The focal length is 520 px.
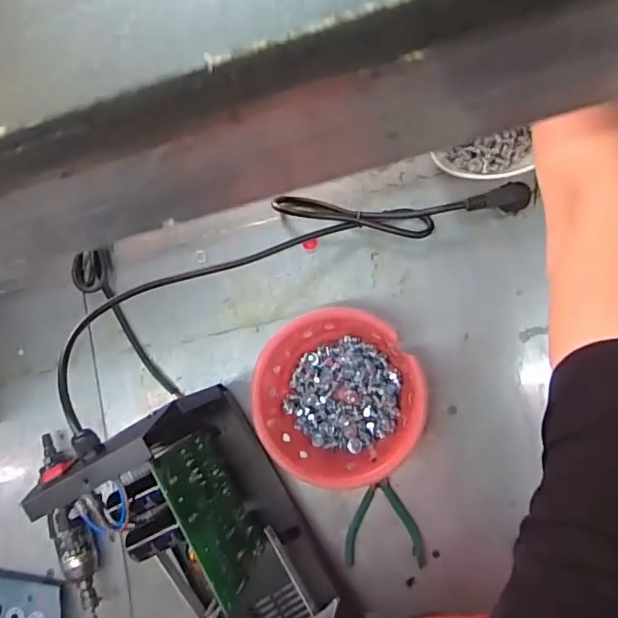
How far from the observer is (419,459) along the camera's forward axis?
595mm

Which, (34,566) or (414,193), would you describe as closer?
(414,193)

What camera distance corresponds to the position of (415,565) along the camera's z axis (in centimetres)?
57.1

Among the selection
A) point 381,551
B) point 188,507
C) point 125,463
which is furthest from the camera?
point 381,551

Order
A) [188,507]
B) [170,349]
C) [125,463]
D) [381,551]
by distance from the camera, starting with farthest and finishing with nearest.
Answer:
[170,349]
[381,551]
[188,507]
[125,463]

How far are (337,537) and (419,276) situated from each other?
0.315 metres

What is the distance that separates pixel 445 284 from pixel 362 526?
29.3 cm

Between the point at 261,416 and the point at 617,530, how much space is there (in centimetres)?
38.4

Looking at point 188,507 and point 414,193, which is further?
point 414,193

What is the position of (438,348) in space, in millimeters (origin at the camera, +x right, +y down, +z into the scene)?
(146, 45, 587)

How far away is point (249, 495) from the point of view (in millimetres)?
615

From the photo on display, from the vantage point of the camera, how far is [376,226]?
23.68 inches

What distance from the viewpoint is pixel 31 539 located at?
0.701m

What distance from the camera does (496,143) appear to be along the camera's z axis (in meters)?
0.563

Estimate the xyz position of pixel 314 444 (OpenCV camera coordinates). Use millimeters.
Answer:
(6, 152, 584)

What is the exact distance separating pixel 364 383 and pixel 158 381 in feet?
0.878

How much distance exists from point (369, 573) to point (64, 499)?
0.335m

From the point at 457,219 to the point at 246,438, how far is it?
1.161ft

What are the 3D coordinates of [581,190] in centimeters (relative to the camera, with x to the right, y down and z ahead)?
(18.4, -8.0, 35.0)

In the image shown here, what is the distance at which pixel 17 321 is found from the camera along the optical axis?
72.5 cm

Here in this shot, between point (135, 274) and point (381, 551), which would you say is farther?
point (135, 274)

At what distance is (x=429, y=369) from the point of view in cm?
58.6

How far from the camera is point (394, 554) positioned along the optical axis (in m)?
0.576
